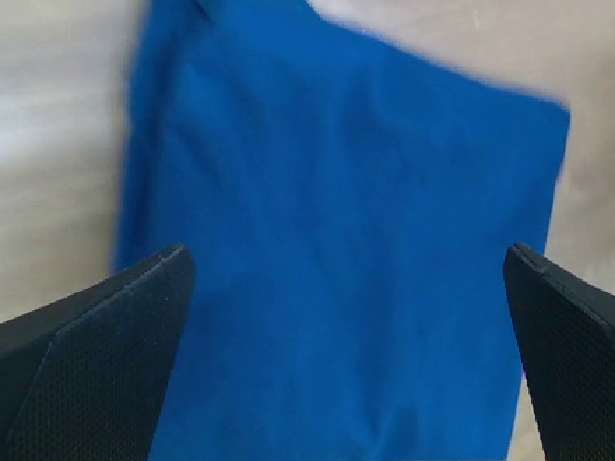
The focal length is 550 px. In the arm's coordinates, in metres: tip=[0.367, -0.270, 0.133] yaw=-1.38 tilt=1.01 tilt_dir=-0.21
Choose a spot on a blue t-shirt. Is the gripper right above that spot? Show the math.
Blue t-shirt: at (338, 266)
Going straight down, the gripper lands at: (228, 234)
Error right in the image: about 0.054 m
Error up in the image: about -0.017 m
Image right, in the arm's axes = (cos(yaw), sin(yaw)) = (cos(-1.38), sin(-1.38)) = (0.190, -0.982)
Image up, in the arm's axes = (-sin(yaw), cos(yaw)) = (0.982, 0.190)
Move = error right * image right + error up * image up = 0.054 * (0.190, -0.982) + (-0.017) * (0.982, 0.190) = (-0.006, -0.056) m
New position = tip + move = (0.367, -0.270) + (-0.006, -0.056) = (0.361, -0.326) m
Length of the move = sqrt((-0.006)^2 + (-0.056)^2) = 0.056 m
Lined up (within 0.02 m)? 0.056 >= 0.02, so no
